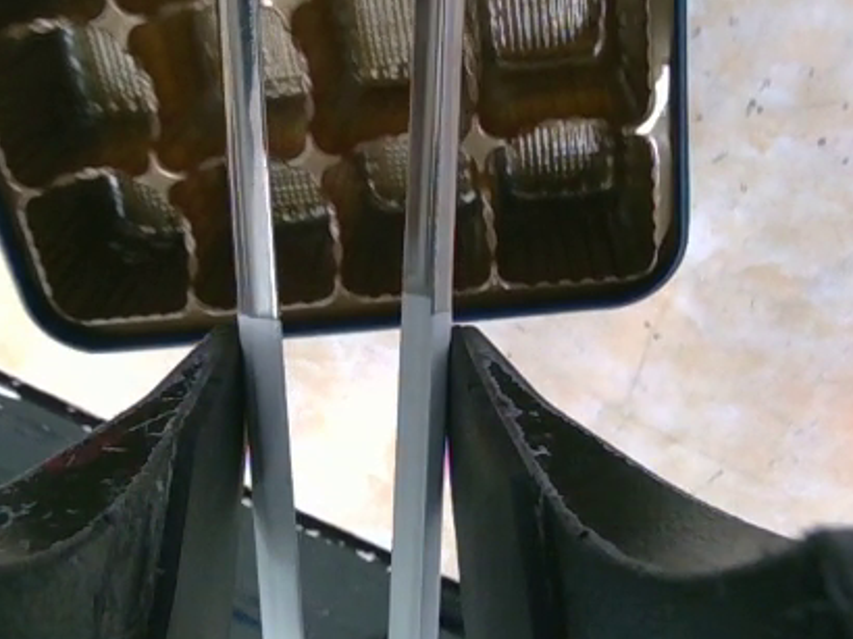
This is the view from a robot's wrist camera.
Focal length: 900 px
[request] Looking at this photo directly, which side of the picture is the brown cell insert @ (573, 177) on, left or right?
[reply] Right
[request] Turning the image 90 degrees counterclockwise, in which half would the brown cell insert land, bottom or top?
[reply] Top
